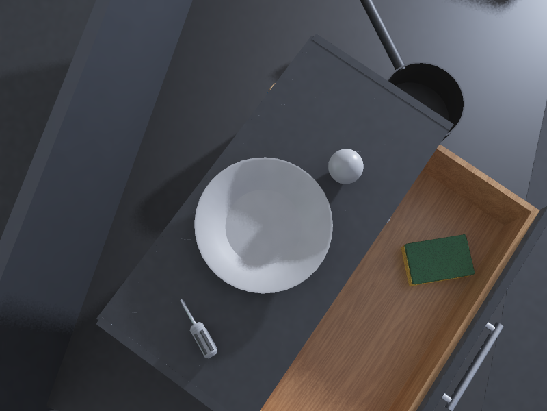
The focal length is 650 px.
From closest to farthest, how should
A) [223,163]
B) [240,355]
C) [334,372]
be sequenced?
[240,355]
[223,163]
[334,372]

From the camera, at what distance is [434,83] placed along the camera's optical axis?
4.586 ft

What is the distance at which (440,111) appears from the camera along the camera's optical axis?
4.627 feet

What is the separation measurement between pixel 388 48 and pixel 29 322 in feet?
2.801

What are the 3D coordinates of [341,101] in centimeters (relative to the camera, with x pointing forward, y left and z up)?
(84.1, -8.8, 13.4)

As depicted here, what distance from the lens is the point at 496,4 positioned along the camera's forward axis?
1.478 m

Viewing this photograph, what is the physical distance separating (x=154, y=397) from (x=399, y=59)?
82.8 cm

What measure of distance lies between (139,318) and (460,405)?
2.541ft

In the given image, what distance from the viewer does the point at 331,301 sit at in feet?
2.570

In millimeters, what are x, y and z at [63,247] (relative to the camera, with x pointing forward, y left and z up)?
(1075, 346, -69)

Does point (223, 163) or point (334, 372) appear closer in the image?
point (223, 163)

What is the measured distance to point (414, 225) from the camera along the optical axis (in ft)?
3.082

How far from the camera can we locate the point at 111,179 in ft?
4.044

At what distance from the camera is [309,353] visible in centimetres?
89.3

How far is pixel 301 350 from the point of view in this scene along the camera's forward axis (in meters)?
0.894

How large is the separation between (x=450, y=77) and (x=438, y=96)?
85 millimetres

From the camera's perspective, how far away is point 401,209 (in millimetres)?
944

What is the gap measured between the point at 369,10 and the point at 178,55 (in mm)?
417

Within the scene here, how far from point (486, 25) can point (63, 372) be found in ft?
3.813

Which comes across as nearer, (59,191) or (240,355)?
(240,355)

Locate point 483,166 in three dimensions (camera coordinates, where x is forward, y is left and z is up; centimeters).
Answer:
(139.1, -44.6, 8.4)

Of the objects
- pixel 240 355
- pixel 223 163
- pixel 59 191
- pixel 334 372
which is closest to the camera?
pixel 240 355
